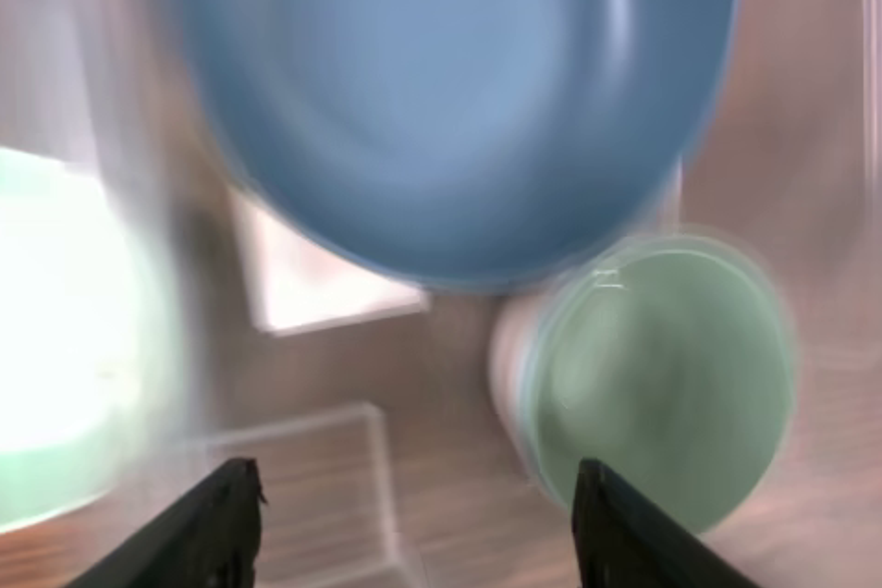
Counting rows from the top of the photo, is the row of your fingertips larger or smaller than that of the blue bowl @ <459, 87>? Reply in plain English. The row number is larger for the fingertips.
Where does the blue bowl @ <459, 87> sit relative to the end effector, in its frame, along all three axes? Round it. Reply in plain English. 0.02 m right, 0.03 m up and 0.20 m forward.
